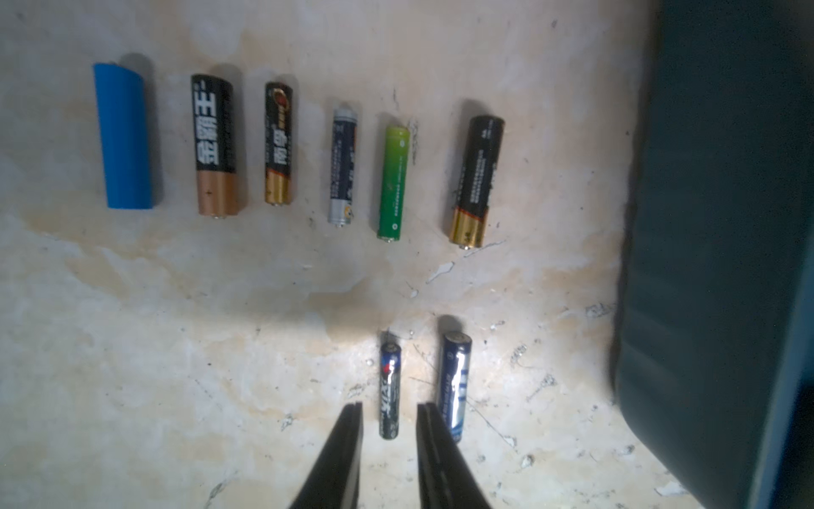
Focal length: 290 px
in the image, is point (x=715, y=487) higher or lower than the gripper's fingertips In the image, point (x=715, y=487) appears lower than the gripper's fingertips.
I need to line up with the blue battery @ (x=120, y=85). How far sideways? 10.1 cm left, approximately.
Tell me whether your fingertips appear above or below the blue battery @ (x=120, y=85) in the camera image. The fingertips appear below the blue battery @ (x=120, y=85) in the camera image.
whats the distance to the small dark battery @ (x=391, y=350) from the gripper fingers 3.6 cm.
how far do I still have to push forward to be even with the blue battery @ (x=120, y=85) Around 5.7 cm forward.
